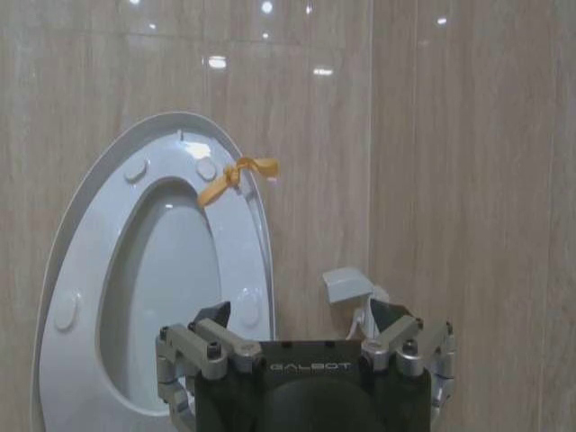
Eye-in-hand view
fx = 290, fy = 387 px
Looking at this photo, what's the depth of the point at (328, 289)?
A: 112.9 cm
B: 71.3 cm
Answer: B
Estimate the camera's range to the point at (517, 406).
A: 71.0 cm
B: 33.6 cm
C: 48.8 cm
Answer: B
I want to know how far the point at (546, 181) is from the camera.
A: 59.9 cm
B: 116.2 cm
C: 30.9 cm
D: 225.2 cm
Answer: C
